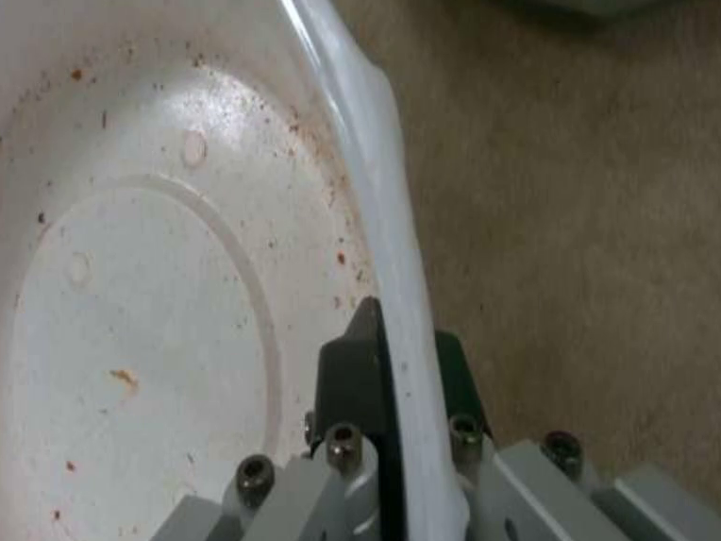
Prompt: Estimate how far from the lens the white container at (127, 324) is.
Response: ~187 mm

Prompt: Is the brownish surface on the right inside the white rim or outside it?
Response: Outside

Prompt: From the camera's point of view, is the spot at (34, 274) or the spot at (652, 396) farther away?
Response: the spot at (652, 396)

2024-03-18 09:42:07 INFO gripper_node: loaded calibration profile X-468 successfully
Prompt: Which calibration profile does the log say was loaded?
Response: The log says calibration profile X-468 was loaded.

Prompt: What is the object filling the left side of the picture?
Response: A dirty white plastic tub

Prompt: Which is closer: the spot at (554, 244), the spot at (234, 150)?
Response: the spot at (234, 150)

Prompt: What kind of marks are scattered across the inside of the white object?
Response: It has small reddish-brown and dark specks scattered over it.

